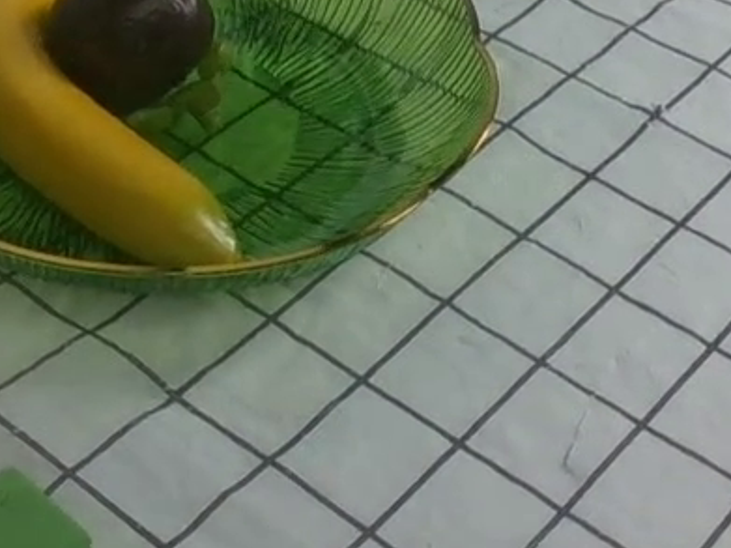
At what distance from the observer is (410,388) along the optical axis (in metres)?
0.576

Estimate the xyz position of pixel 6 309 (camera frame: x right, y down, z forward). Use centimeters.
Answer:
(-12.3, 1.2, 57.8)

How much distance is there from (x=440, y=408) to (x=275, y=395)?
0.055 m

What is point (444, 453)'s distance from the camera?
0.557 meters

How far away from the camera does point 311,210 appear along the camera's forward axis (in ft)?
2.066

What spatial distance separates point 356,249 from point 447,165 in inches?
1.97

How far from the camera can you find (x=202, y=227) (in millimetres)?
568

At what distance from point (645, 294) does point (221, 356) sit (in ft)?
0.528

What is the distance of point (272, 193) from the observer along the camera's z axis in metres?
0.635

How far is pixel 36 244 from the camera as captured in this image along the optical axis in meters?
0.580

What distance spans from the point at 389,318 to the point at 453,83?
0.360 ft

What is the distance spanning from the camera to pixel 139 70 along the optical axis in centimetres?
61.4

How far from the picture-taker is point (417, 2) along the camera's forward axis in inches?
27.02

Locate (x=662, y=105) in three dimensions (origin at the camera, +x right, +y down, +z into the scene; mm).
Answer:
(125, -71, 714)

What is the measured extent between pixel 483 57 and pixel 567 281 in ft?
0.316

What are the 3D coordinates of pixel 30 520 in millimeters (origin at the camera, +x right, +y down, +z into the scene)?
(-93, 69, 474)

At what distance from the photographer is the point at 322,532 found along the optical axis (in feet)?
1.725

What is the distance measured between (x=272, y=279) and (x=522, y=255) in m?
0.109
